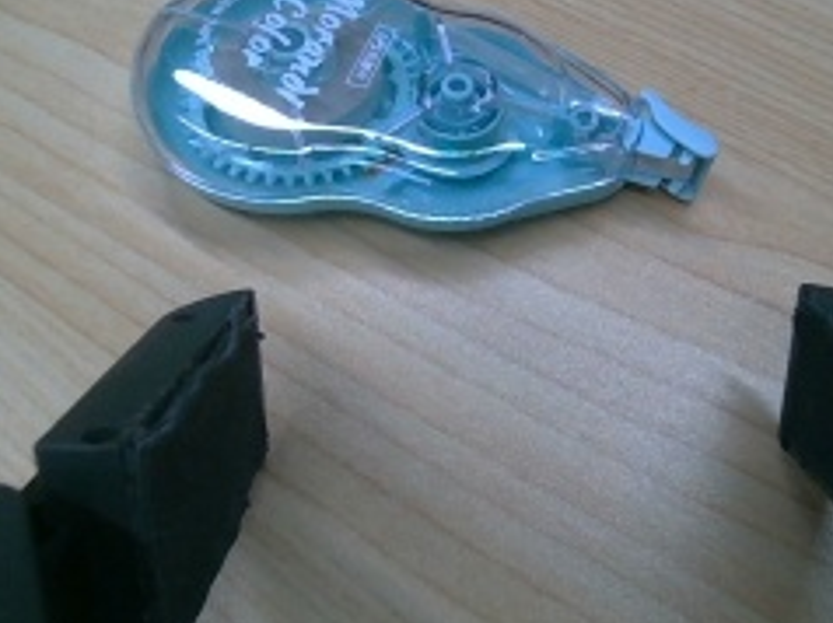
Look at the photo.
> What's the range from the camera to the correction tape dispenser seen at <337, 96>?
11.8 cm
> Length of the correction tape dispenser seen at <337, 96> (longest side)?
9.1 cm
